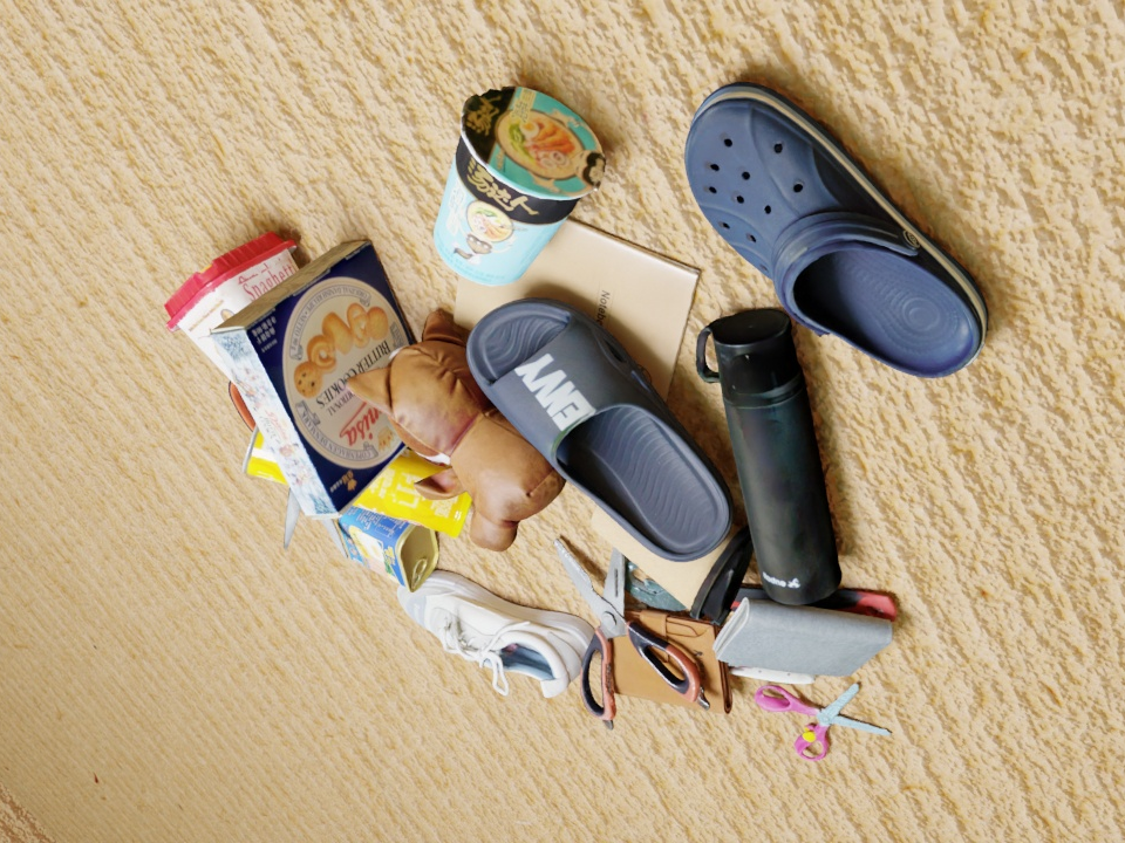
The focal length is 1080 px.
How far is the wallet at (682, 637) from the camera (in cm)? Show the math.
Edge pixels: (591, 667), (728, 668)
Physical size across the line of sight ≈ 13.6 cm
Size in the image = √((728 - 591)² + (668 - 667)²) = 137 px
Depth = focal length · physical size / size in the image = 1080 · 13.6 / 137 = 107.2 cm
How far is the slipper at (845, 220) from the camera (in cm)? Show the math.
Edge pixels: (698, 109), (958, 371)
Physical size across the line of sight ≈ 24.8 cm
Size in the image = √((958 - 698)² + (371 - 109)²) = 369 px
Depth = focal length · physical size / size in the image = 1080 · 24.8 / 369 = 72.6 cm
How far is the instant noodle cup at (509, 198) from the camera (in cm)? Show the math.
Edge pixels: (512, 86), (512, 282)
Physical size across the line of sight ≈ 14.6 cm
Size in the image = 282 - 86 = 196 px
Depth = focal length · physical size / size in the image = 1080 · 14.6 / 196 = 80.4 cm
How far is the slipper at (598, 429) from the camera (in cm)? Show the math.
Edge pixels: (491, 310), (718, 547)
Physical size across the line of sight ≈ 26.0 cm
Size in the image = √((718 - 491)² + (547 - 310)²) = 328 px
Depth = focal length · physical size / size in the image = 1080 · 26.0 / 328 = 85.6 cm
